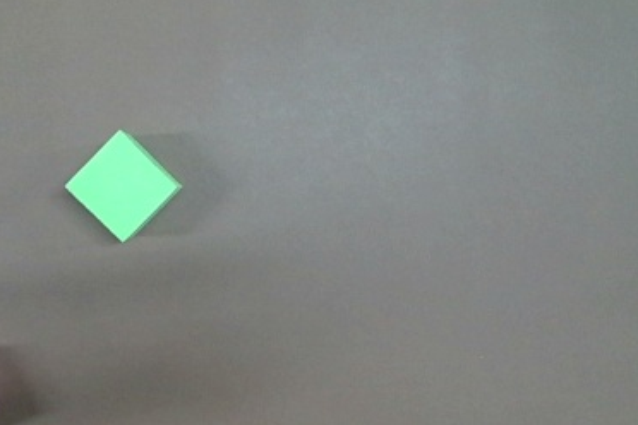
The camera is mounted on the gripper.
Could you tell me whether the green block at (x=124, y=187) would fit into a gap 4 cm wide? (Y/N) N
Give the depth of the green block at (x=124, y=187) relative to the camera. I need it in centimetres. 50.2 cm
